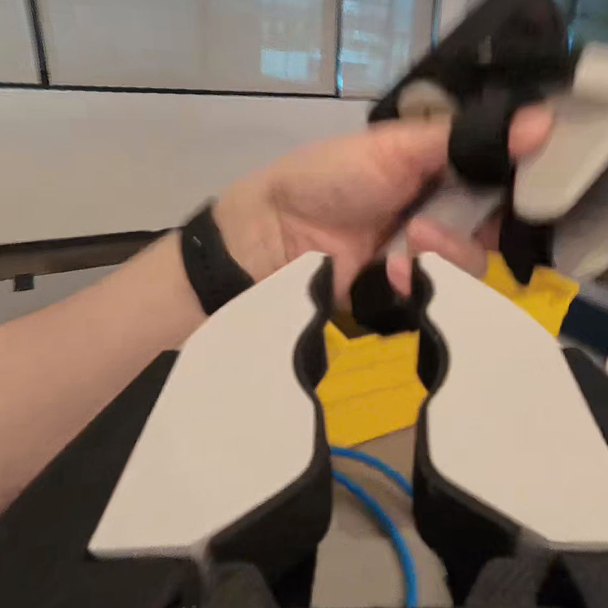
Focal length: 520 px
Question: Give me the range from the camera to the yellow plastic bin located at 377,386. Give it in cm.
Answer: It's about 37.4 centimetres away.

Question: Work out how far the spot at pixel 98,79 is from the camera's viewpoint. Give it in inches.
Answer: I'd say 104.3 inches.

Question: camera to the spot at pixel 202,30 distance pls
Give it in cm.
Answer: Depth: 276.0 centimetres.

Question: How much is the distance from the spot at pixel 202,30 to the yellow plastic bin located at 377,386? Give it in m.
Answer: Just about 2.865 metres.

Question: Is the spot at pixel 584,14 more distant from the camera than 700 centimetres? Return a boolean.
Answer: false

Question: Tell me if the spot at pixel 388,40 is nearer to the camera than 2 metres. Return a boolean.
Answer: false

